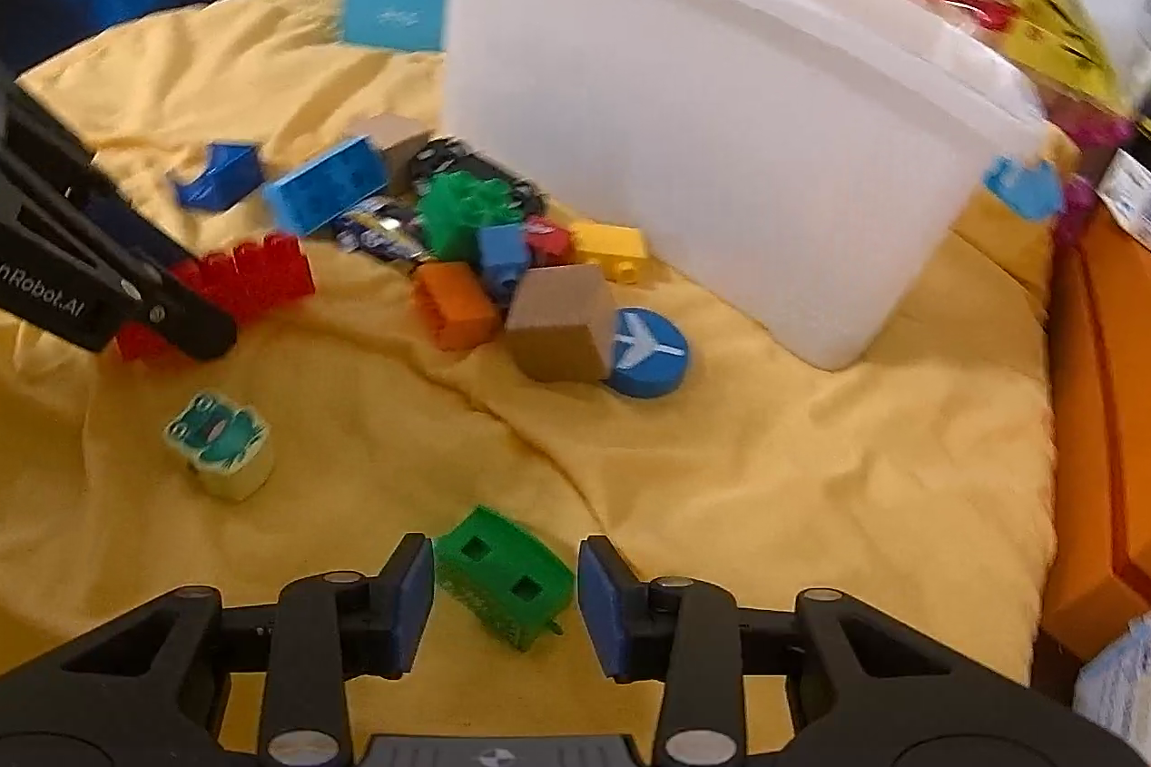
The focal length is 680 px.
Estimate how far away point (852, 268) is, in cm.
22.9
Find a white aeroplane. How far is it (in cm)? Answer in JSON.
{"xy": [646, 350], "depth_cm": 23.9}
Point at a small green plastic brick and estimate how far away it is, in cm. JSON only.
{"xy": [506, 586], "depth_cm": 16.7}
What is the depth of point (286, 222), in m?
0.26
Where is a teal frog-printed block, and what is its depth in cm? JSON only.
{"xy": [220, 446], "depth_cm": 18.2}
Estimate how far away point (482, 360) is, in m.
0.23
